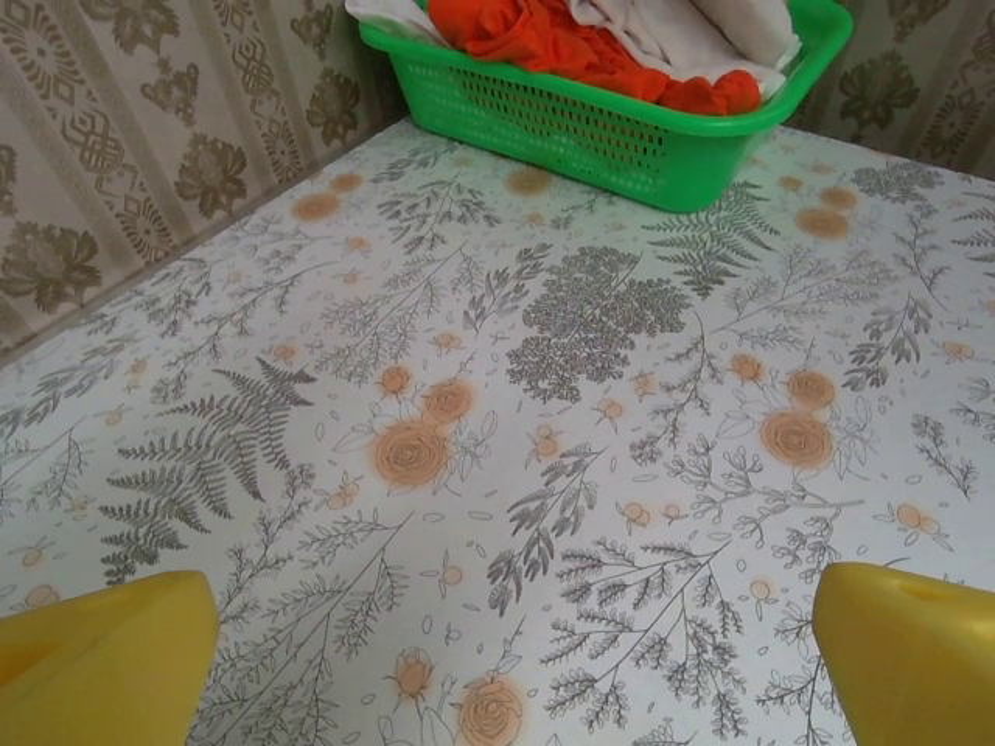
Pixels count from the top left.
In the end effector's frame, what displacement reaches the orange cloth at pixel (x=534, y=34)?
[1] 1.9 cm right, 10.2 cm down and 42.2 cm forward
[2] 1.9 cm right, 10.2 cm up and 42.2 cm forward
[2] 1.9 cm right, 10.2 cm up and 42.2 cm forward
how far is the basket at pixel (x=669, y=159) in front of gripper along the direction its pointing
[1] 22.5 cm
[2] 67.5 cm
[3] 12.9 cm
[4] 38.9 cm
[4] 38.9 cm
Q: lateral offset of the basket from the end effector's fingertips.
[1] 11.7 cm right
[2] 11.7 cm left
[1] 11.7 cm right
